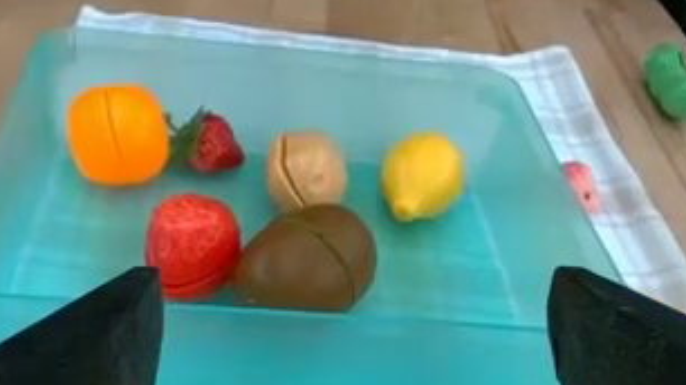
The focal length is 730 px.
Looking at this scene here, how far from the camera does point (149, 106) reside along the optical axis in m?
0.361

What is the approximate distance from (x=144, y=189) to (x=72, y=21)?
0.201 m

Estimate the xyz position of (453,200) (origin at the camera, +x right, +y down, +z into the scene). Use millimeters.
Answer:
(57, 4, 386)

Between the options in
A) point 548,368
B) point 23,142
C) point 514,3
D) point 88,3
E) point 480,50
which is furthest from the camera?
point 514,3

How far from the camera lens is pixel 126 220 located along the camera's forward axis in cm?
36.0

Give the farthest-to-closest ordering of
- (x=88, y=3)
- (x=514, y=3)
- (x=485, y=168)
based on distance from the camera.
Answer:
(x=514, y=3), (x=88, y=3), (x=485, y=168)

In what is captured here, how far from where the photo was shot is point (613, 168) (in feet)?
1.549

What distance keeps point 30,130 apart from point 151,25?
0.709ft

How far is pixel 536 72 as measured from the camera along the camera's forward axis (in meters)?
0.545

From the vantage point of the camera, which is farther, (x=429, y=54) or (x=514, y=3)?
(x=514, y=3)

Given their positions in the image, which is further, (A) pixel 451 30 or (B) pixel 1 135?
(A) pixel 451 30

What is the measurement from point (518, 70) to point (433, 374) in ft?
1.079

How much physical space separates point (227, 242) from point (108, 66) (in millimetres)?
131

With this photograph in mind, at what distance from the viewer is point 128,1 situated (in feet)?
1.796

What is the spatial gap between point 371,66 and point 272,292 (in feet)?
0.526

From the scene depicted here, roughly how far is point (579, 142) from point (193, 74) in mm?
259

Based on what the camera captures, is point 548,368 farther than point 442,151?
No

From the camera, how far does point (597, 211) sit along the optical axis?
442 millimetres

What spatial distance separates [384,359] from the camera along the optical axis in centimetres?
26.4

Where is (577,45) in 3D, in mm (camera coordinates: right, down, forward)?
(196, -124, 628)

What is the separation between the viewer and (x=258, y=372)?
0.876 feet

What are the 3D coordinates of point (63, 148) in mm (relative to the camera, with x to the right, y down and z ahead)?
(-152, -24, 381)

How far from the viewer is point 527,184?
0.383 m
